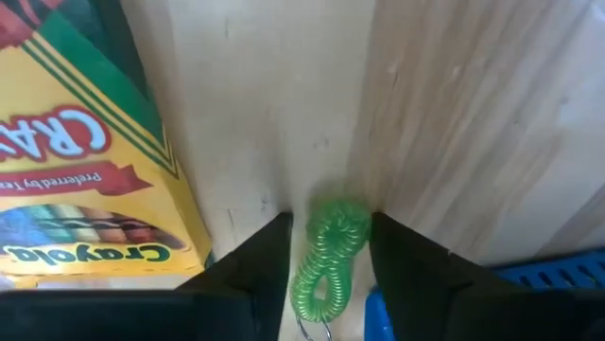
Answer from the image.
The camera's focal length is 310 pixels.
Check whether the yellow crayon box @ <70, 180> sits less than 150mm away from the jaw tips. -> yes
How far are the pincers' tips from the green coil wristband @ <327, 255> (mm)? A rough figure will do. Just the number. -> 12
